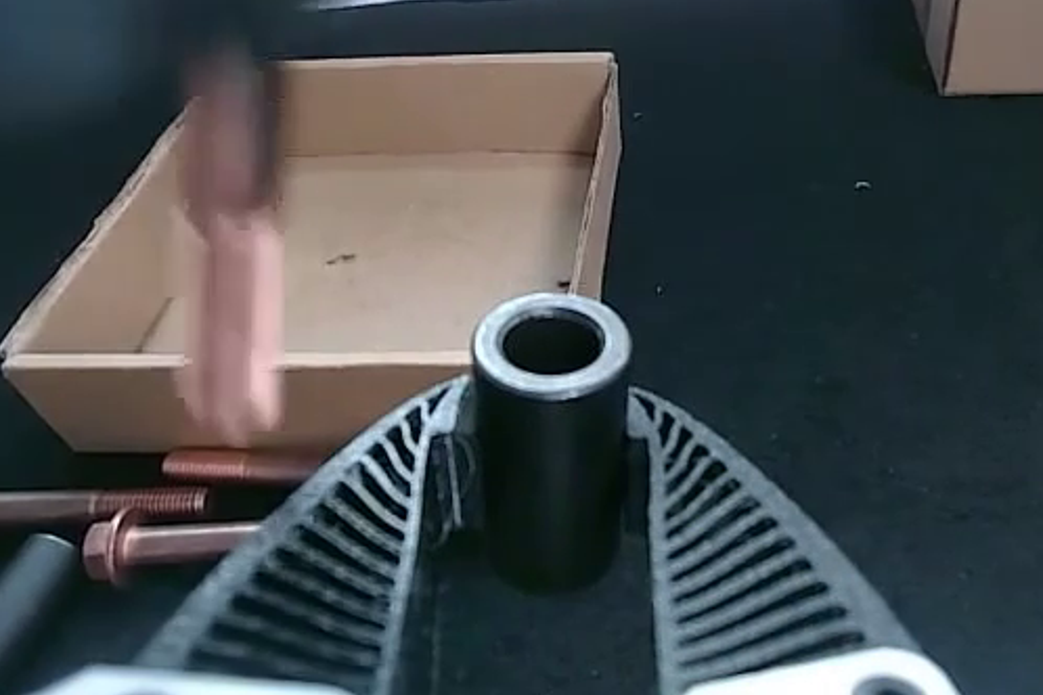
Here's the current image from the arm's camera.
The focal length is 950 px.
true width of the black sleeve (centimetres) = 2
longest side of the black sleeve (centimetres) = 4
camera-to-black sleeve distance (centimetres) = 11
